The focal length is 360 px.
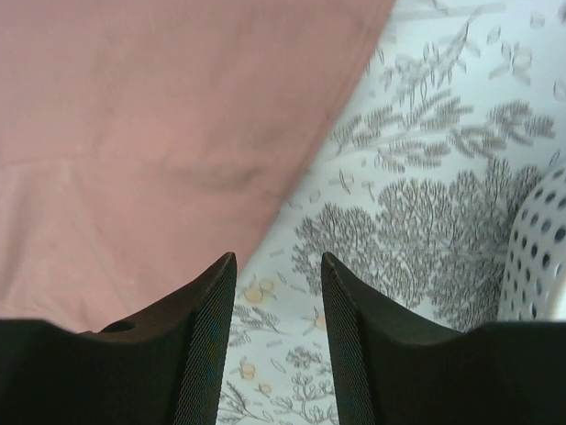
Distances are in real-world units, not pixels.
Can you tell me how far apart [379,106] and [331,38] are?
0.132ft

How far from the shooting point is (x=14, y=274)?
0.242 m

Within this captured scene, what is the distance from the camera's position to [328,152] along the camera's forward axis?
0.191m

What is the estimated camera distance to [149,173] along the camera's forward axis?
8.08 inches

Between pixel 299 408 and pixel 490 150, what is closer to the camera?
pixel 490 150

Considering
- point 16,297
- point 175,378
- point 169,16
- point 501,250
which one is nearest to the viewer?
point 175,378

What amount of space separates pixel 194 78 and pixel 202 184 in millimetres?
56

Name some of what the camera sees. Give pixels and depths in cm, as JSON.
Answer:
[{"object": "shirt", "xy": [153, 110], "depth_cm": 19.3}]

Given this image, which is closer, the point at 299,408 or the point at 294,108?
the point at 294,108

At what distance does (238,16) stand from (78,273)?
187 millimetres

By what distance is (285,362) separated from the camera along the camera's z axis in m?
0.241

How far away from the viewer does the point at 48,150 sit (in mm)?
206

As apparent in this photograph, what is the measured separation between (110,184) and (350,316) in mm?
176

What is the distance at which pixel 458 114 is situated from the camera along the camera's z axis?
0.178 metres

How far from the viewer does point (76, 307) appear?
24.5 cm

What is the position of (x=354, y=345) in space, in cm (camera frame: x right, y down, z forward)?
(1.6, 3.0, 8.0)

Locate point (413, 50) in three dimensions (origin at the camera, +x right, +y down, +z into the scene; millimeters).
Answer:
(62, -77, 171)

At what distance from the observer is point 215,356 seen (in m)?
0.102
